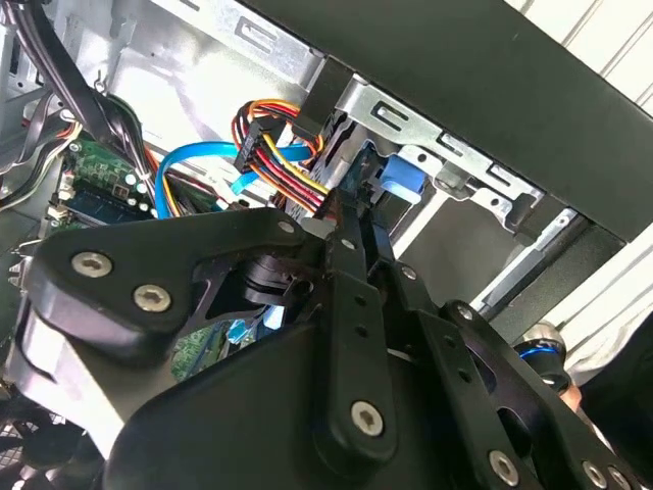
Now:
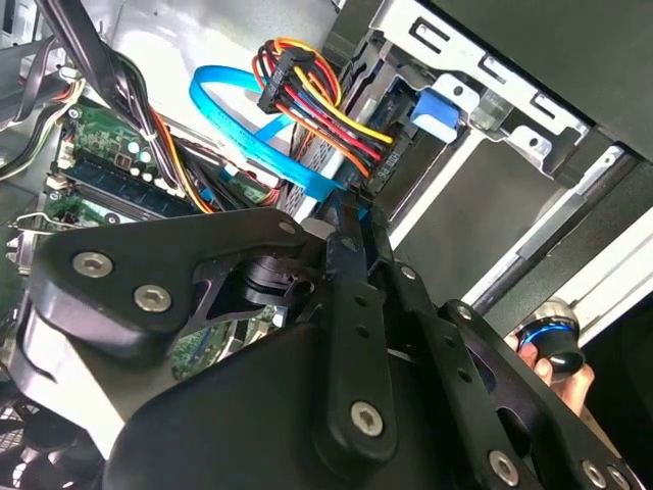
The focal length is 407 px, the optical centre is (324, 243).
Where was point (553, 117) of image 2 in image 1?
[509, 185]
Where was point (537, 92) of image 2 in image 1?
[492, 163]
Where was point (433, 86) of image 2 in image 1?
[398, 153]
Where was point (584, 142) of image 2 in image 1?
[539, 205]
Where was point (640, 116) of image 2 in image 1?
[587, 186]
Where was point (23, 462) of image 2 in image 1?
[22, 479]
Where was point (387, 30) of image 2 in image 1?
[350, 111]
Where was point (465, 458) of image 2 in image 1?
on the gripper
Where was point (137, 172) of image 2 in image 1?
[134, 202]
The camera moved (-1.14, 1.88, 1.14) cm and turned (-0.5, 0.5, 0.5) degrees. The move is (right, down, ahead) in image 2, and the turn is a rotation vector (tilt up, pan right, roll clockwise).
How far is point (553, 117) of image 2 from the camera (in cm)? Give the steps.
Same point in image 1: (509, 185)
Lens distortion: small
Corrected for the turn = (509, 185) rotated by (0.5, -0.5, -0.5) degrees = (504, 180)
Parallax in y = 180 − 117 = 63 px
Pixels from centre = 180 − 243 = -63 px
Depth = (focal length × move down − pixels from centre × move ahead) / parallax = (407 × 1.88 − (-63) × 1.14) / 63 = (765.16 − (-71.82)) / 63 = 836.98 / 63 = 13.3 cm
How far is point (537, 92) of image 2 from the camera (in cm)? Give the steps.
Same point in image 1: (492, 163)
Lens distortion: small
Corrected for the turn = (492, 163) rotated by (0.5, -0.5, -0.5) degrees = (487, 158)
Parallax in y = 158 − 92 = 66 px
Pixels from centre = 158 − 243 = -85 px
Depth = (focal length × move down − pixels from centre × move ahead) / parallax = (407 × 1.88 − (-85) × 1.14) / 66 = (765.16 − (-96.9)) / 66 = 862.06 / 66 = 13.1 cm
